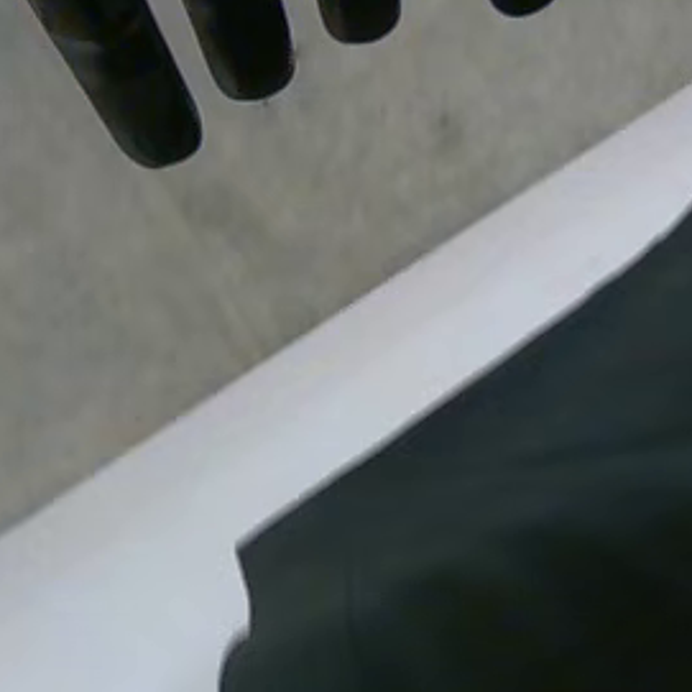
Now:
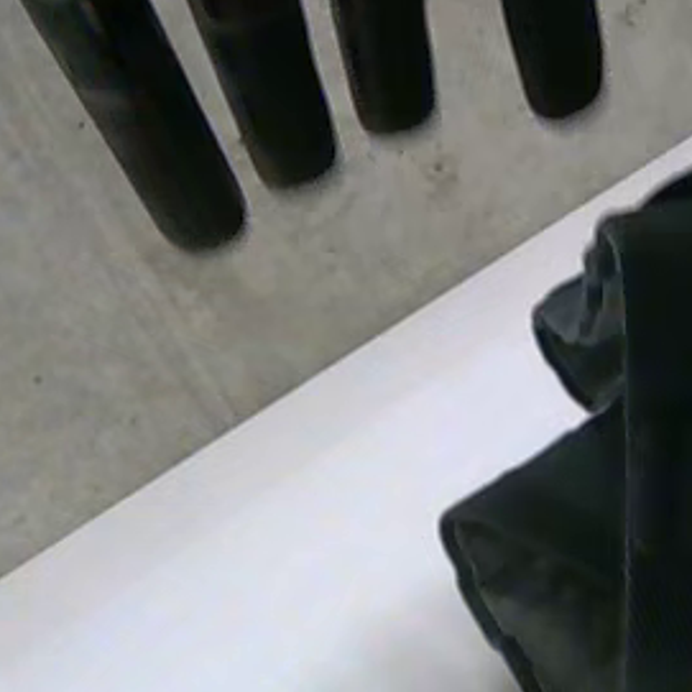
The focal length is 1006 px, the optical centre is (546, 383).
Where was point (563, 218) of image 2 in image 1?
[558, 169]
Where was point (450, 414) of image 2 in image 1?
[468, 338]
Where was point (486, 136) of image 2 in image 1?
[487, 93]
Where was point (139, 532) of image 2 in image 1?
[185, 452]
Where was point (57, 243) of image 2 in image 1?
[100, 193]
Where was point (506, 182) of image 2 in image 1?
[507, 135]
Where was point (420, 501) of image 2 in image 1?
hidden
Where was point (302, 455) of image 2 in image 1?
[332, 380]
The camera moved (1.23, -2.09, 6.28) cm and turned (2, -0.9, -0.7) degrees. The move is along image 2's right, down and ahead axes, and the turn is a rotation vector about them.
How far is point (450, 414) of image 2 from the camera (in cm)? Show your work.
In image 1: (468, 338)
Lens distortion: small
Corrected for the turn = (468, 338) rotated by (-2, 0.9, 0.7) degrees = (484, 372)
Shift in y = 372 - 414 = -42 px
Pixels from centre = 372 - 383 = -11 px
Depth = (focal length × move down - pixels from centre × move ahead) / shift = (1006 × (-2.09) - (-11) × 6.28) / (-42) = (-2102.54 - (-69.08)) / (-42) = -2033.46 / (-42) = 48.4 cm
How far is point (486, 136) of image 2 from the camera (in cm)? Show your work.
In image 1: (487, 93)
Lens distortion: small
Corrected for the turn = (487, 93) rotated by (-2, 0.9, 0.7) degrees = (507, 130)
Shift in x = 507 - 486 = 21 px
Pixels from centre = 507 - 546 = -39 px
Depth = (focal length × move right - pixels from centre × move ahead) / shift = (1006 × 1.23 - (-39) × 6.28) / 21 = (1237.38 - (-244.92)) / 21 = 1482.3 / 21 = 70.6 cm
